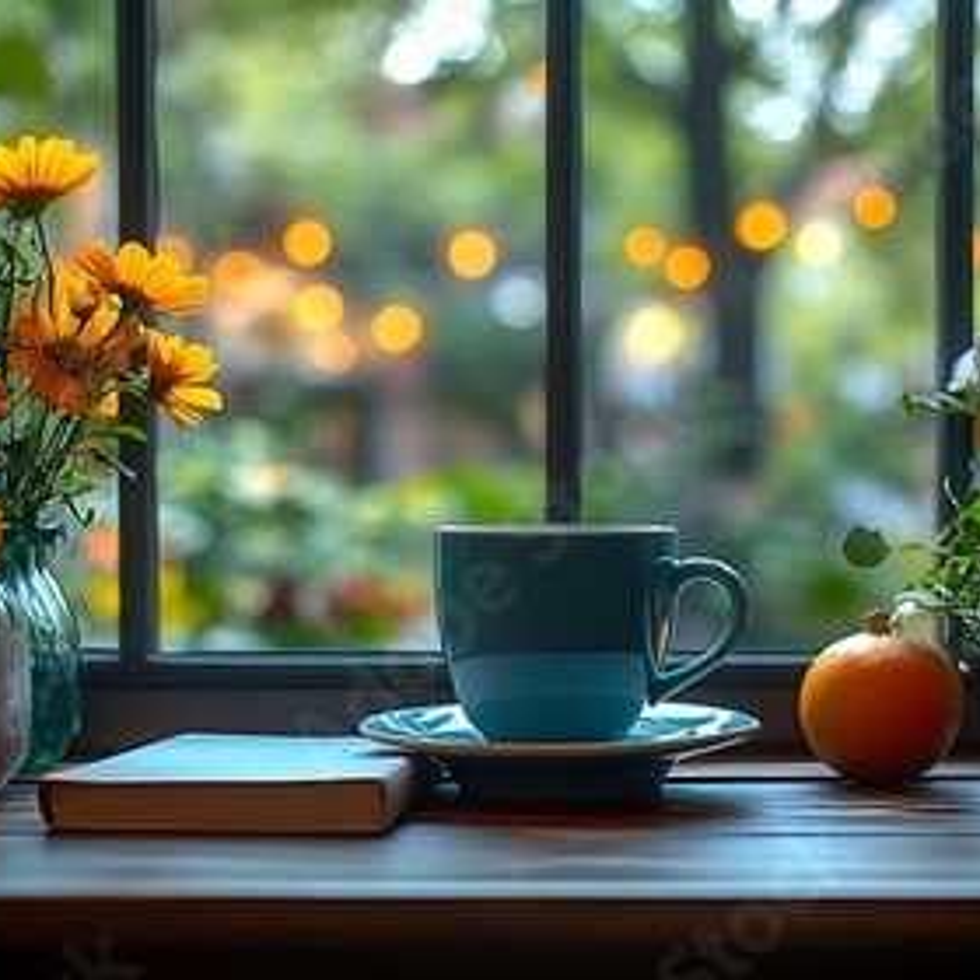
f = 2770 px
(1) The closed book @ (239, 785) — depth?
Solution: 1.042 meters
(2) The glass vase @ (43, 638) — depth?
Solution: 1.159 meters
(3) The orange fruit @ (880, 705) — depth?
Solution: 1.124 meters
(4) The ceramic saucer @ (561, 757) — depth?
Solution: 1.074 meters
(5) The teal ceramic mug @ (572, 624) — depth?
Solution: 1.091 meters
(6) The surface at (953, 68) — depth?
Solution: 1.230 meters
